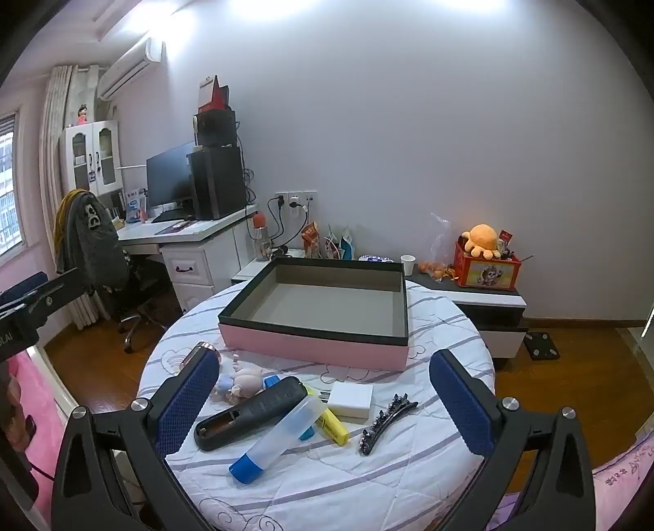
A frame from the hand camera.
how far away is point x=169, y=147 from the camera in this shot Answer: 139.6 cm.
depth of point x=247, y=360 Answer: 36.1 cm.
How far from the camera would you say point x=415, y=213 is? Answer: 122.1 cm.
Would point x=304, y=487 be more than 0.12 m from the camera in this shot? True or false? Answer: True.
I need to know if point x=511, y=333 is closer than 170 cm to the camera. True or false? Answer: True.
